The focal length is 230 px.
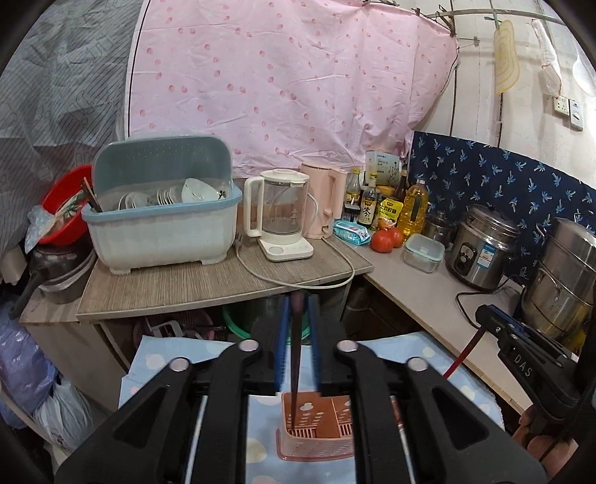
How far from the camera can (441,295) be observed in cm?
59.4

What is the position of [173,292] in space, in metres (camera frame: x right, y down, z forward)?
(-0.279, 0.112, 0.448)

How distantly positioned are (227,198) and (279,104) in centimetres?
42.8

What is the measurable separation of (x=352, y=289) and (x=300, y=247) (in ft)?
1.056

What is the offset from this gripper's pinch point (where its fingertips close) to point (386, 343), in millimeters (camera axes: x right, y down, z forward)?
(205, 202, 339)

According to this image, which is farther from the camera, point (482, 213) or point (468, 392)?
point (482, 213)

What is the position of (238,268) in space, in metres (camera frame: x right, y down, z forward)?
(-0.152, 0.069, 0.567)

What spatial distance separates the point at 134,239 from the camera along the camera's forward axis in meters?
0.415

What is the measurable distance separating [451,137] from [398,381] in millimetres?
1173

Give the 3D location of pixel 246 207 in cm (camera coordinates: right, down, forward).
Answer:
(-14.0, -9.3, 60.3)

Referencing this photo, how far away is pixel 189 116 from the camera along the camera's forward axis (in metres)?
0.570

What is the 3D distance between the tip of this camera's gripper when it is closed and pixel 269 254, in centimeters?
48.7

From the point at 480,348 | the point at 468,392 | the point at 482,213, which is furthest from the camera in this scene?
the point at 482,213

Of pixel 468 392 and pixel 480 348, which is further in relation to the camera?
pixel 480 348

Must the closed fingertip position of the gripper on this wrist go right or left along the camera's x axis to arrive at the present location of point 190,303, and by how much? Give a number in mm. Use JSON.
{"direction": "left", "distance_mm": 228}

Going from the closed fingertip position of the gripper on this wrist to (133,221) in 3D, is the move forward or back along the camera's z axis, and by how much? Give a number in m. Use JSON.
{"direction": "forward", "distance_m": 0.262}

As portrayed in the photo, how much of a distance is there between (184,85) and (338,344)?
761mm

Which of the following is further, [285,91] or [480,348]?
[285,91]

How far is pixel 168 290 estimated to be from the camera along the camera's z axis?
17.61 inches

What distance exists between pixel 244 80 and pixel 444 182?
98.8 cm

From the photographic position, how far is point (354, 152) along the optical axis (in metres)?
0.973

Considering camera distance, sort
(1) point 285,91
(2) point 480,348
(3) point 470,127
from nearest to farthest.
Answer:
(2) point 480,348 → (1) point 285,91 → (3) point 470,127

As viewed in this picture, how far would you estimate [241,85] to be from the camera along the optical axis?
59.3cm

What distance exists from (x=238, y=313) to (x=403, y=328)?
0.548 m

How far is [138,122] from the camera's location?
497 mm

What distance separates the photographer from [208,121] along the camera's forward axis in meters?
0.608

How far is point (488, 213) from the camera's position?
570 mm
